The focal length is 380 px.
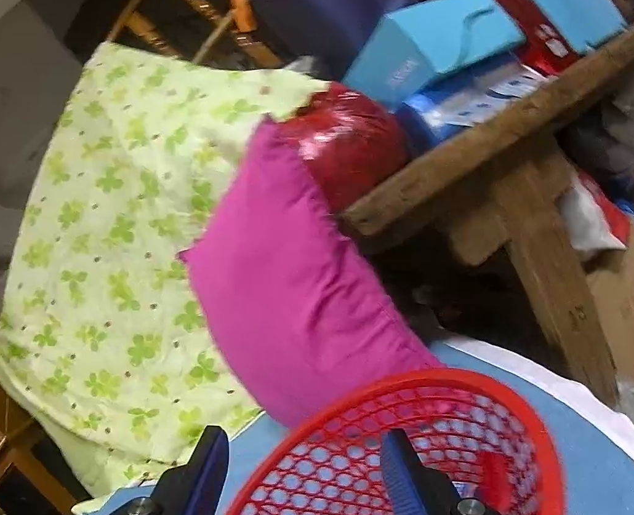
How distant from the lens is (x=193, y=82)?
916 millimetres

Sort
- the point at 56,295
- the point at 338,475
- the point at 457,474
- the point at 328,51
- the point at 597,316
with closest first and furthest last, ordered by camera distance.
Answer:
the point at 457,474, the point at 338,475, the point at 597,316, the point at 328,51, the point at 56,295

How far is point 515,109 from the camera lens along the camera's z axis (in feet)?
1.44

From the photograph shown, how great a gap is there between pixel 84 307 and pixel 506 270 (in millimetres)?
1233

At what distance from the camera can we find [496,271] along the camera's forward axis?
0.77 m

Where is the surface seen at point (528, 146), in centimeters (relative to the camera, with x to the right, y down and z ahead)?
(30.3, -17.5, 47.5)

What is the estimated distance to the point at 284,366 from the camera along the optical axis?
0.42 meters

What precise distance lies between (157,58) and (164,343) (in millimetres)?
937

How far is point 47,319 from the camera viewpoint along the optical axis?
42.33 inches

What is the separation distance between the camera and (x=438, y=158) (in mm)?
416

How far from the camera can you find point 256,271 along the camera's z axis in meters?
0.40

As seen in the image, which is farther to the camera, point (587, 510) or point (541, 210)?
point (541, 210)

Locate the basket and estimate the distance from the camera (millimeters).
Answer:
[540, 430], 149 millimeters

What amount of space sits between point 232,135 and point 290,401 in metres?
0.48

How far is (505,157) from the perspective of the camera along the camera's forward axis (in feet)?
1.52

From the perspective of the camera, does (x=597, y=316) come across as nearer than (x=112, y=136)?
Yes

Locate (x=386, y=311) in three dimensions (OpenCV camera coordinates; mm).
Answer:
(71, 53, 379)

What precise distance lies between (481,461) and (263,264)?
279 millimetres
